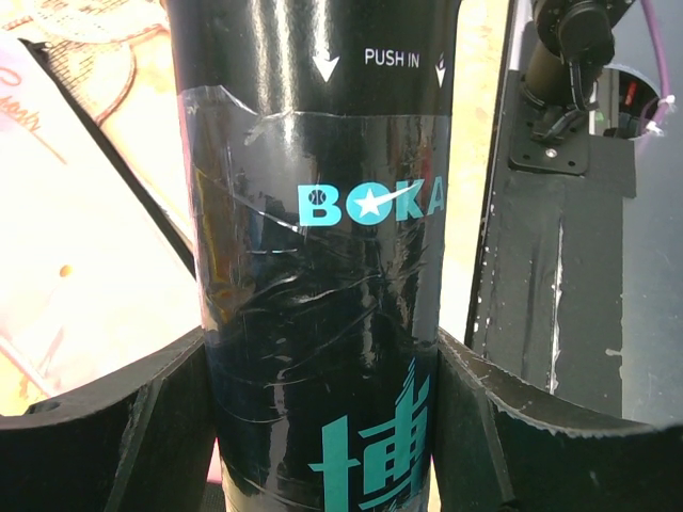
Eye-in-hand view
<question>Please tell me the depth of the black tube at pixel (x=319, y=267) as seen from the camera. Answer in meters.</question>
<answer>0.082</answer>
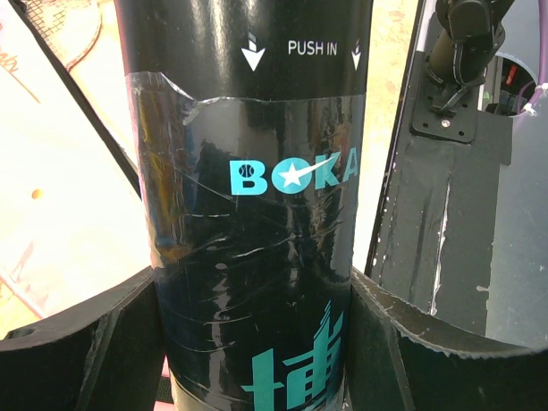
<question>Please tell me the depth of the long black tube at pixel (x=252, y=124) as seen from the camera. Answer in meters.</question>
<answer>0.075</answer>
